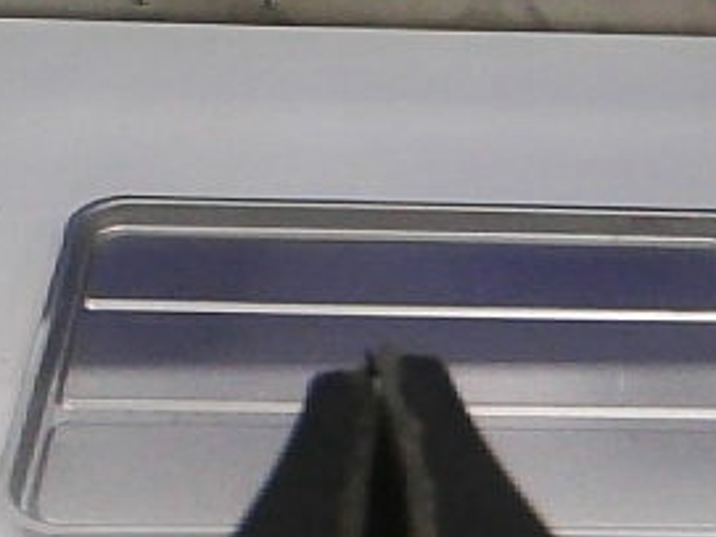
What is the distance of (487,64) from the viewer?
1.822 ft

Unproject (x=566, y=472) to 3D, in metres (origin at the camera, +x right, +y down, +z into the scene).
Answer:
(0.057, 0.055, 0.366)

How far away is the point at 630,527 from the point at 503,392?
0.056 meters

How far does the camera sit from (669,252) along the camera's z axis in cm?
45.1

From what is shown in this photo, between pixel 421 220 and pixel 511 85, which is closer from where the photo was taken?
pixel 421 220

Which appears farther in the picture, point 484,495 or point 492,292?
point 492,292

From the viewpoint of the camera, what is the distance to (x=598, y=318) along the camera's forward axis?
1.378 ft

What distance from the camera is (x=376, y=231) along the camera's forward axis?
1.472ft

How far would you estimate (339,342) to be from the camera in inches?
15.88

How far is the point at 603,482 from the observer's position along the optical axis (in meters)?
0.364

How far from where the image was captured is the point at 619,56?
566mm

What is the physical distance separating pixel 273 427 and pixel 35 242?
11.9 cm

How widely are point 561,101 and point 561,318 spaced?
142 millimetres

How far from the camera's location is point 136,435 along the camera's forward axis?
0.366 metres

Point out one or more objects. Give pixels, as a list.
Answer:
- tray (458, 361)

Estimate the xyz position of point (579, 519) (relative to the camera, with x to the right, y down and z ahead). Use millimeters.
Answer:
(58, 65, 353)

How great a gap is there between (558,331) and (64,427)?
0.152m

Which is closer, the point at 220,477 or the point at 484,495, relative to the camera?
the point at 484,495
